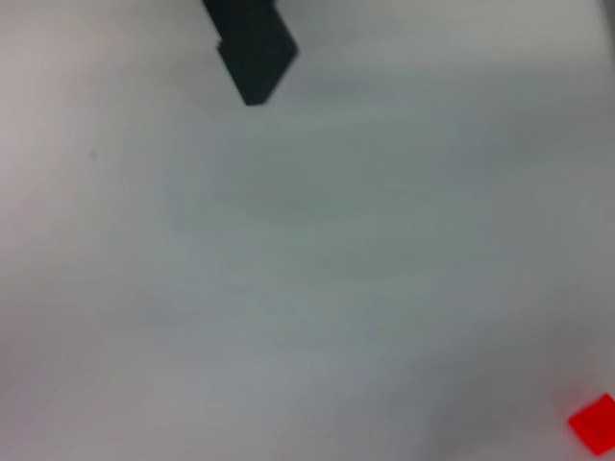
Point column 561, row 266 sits 25cm from the camera.
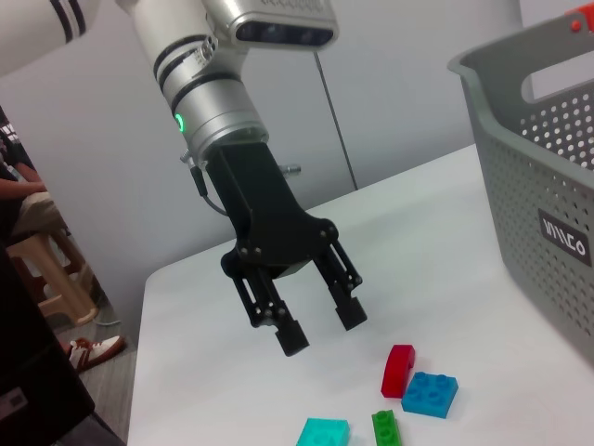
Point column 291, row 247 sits 38cm from the camera.
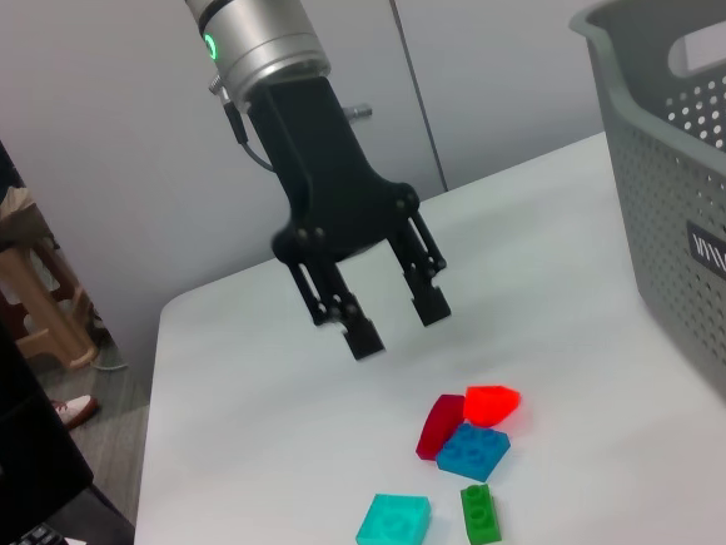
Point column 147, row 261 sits 78cm from the camera.
